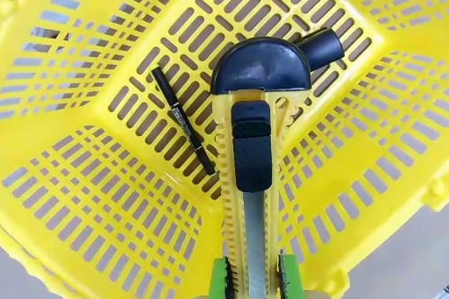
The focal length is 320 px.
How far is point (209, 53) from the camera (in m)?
0.30
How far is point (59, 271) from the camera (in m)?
0.19
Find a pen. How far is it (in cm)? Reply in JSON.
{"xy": [182, 119], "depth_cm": 31.8}
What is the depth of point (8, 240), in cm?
17.7
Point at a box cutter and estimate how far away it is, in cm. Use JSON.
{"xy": [253, 174], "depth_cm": 11.9}
